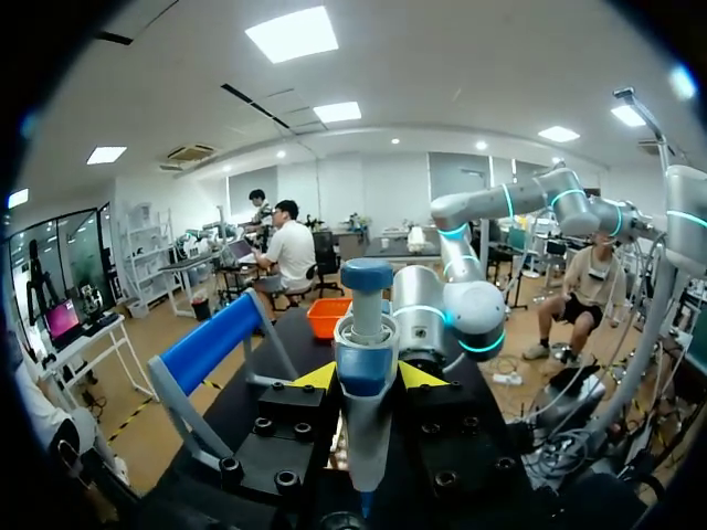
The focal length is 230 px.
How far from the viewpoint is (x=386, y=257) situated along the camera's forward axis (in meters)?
2.032

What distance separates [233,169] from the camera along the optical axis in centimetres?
454.1

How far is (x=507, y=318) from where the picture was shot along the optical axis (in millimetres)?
2253

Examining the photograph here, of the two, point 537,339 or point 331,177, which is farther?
point 331,177

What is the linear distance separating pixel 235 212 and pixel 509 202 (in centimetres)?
649.3

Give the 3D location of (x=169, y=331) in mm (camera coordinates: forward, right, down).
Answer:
(2183, -2529, 714)

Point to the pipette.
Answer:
[365,332]

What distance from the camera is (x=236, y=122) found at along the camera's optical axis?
2334mm

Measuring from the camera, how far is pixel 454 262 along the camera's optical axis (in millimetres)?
544

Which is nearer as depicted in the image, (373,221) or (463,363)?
(463,363)

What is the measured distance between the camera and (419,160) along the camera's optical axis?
16.099ft

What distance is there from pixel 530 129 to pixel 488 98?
1472mm

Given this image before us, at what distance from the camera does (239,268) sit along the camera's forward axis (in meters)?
1.978

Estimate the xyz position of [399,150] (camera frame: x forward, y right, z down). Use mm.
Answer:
(4795, 776, -2886)

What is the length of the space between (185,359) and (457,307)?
16.90 inches

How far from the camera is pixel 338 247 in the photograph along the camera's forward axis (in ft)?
13.855

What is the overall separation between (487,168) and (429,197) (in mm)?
1811

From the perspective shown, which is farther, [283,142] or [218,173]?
[218,173]
